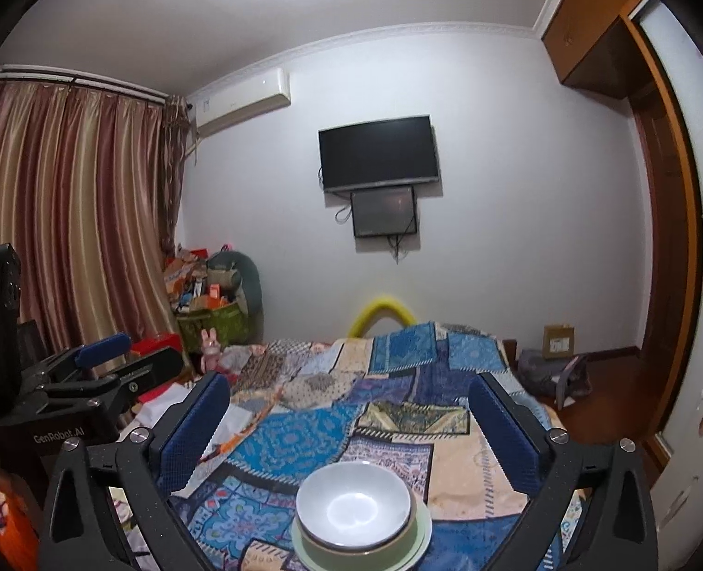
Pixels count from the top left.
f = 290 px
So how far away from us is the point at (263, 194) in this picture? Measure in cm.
About 195.4 cm.
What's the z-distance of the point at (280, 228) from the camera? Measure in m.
About 1.959 m.
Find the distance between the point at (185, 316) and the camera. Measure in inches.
About 67.3 in.
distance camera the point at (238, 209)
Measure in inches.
About 79.5 in.
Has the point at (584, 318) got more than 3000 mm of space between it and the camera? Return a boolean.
False
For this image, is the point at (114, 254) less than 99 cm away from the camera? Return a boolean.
False
